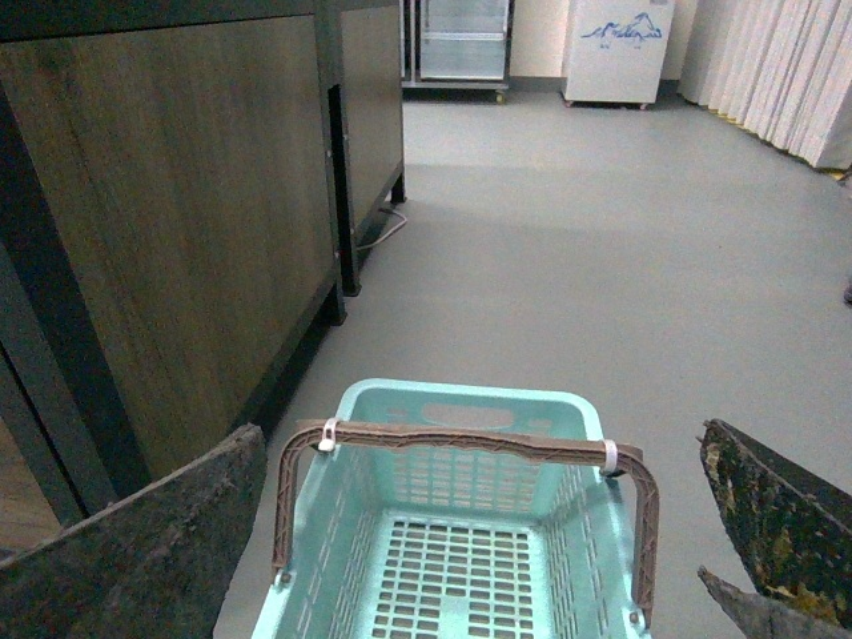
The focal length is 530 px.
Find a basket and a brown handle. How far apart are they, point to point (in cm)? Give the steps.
Basket: at (447, 522), depth ≈ 66.5 cm
Brown handle: at (382, 438), depth ≈ 39.7 cm
Difference across the image ≈ 17.3 cm
Depth difference = 66.5 - 39.7 = 26.8 cm
Straight-line distance = sqrt(difference across the image^2 + depth difference^2) = sqrt(17.3^2 + 26.8^2) = 31.9 cm
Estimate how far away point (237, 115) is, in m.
0.609
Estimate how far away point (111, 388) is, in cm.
41.0
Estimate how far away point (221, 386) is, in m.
0.600
